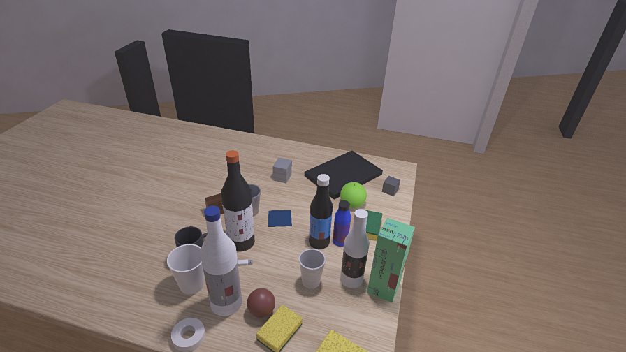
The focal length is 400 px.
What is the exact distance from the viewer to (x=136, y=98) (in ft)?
7.133

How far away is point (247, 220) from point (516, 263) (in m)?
1.471

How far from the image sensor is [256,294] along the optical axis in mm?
910

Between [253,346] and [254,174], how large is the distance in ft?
2.090

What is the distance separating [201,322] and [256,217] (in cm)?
37.8

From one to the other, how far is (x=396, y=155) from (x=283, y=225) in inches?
62.79

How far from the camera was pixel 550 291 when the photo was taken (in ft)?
5.845

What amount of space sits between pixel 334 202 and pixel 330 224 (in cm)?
20.9

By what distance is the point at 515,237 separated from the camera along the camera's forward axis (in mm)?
2049

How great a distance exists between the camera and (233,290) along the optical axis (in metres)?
0.897

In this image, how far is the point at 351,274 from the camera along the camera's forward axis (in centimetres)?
98.0

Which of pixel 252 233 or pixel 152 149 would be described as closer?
pixel 252 233

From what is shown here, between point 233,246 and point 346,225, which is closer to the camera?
point 233,246

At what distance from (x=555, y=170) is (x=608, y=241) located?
0.616m

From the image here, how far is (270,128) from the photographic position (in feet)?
9.305

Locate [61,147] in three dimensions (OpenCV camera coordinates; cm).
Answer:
(-93.0, -10.5, 146.8)

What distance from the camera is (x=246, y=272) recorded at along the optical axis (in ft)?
3.417

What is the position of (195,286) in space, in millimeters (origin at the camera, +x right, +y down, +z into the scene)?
(-287, 270, 964)

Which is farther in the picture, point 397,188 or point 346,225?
point 397,188

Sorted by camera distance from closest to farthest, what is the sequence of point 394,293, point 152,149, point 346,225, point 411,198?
point 394,293
point 346,225
point 411,198
point 152,149

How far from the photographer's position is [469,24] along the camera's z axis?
7.622 ft

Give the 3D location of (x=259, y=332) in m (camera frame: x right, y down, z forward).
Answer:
(-0.118, 0.347, 0.877)

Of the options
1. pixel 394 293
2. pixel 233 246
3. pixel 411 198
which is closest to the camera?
pixel 233 246
